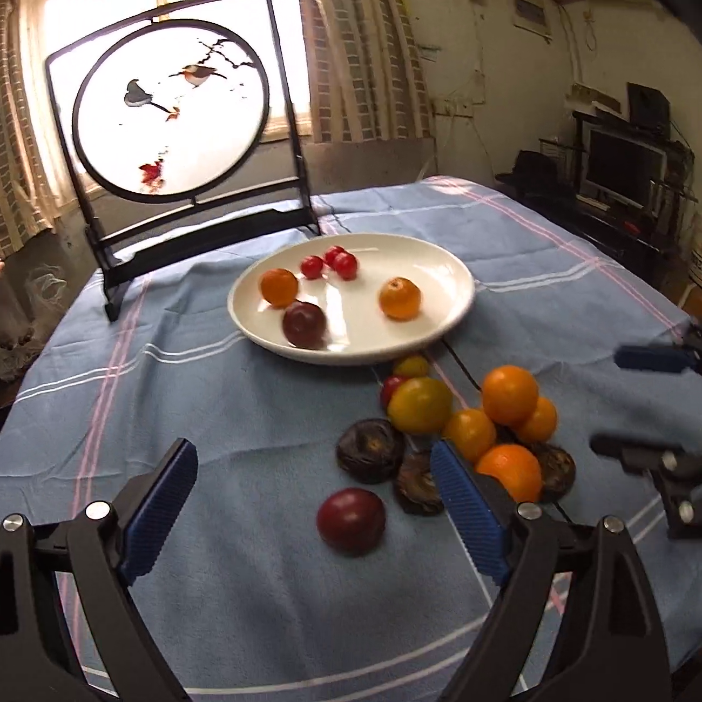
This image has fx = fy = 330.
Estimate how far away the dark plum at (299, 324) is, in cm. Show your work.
Actual size ≈ 3.9 cm
Endpoints: (281, 324), (327, 326)
Size in the image = √((327 − 281)² + (326 − 324)²) = 46 px
Distance = focal length × actual size ÷ size in the image = 330 × 3.9 ÷ 46 = 28.0 cm
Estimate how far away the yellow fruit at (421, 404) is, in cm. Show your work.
Actual size ≈ 3.8 cm
Endpoints: (411, 435), (431, 377)
Size in the image = √((431 − 411)² + (435 − 377)²) = 61 px
Distance = focal length × actual size ÷ size in the image = 330 × 3.8 ÷ 61 = 20.6 cm
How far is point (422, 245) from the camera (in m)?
0.387
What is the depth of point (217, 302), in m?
0.414
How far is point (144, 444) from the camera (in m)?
0.239
